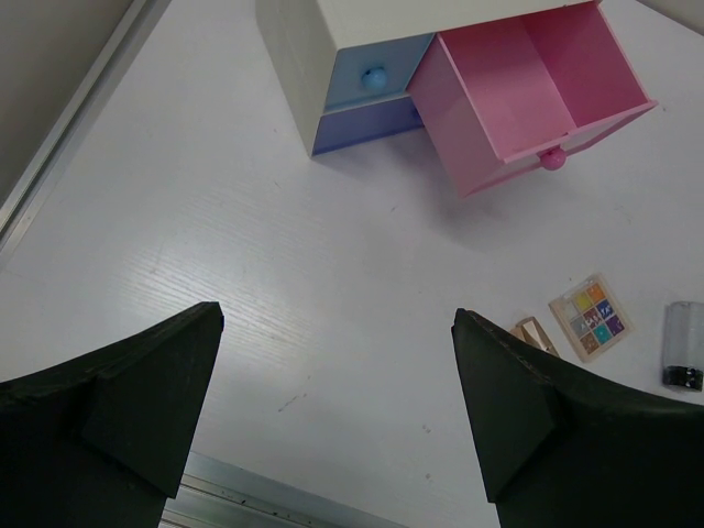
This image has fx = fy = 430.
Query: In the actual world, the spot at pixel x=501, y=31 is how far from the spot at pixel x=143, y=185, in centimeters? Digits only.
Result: 35.6
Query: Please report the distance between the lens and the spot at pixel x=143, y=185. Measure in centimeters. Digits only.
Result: 38.8
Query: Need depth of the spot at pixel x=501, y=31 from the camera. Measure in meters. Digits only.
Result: 0.394
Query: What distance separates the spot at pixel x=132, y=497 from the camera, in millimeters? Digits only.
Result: 93
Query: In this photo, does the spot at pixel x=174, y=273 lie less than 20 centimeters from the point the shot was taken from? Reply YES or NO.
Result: NO
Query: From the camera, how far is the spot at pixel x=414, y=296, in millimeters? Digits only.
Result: 417
